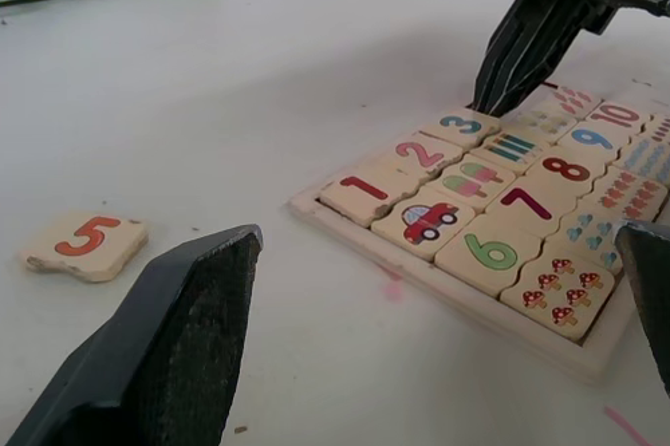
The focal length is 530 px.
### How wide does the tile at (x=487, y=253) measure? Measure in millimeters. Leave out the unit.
25

